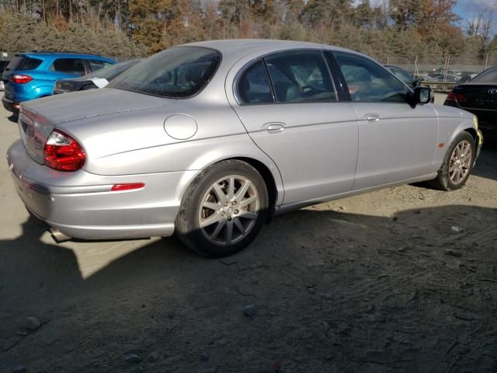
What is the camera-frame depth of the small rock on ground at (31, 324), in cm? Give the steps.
Opposite edges: (22, 324), (41, 323)
Physical size across the view ≈ 10.9 cm
Apparent size = √((41 − 22)² + (324 − 323)²) = 19 px
Focal length ≈ 460 px
Depth = focal length × physical size ÷ apparent size = 460 × 10.9 ÷ 19 = 263.9 cm
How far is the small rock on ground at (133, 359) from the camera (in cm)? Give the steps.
Opposite edges: (125, 358), (141, 359)
Physical size across the view ≈ 8.3 cm
Apparent size = √((141 − 125)² + (359 − 358)²) = 16 px
Depth = focal length × physical size ÷ apparent size = 460 × 8.3 ÷ 16 = 238.6 cm
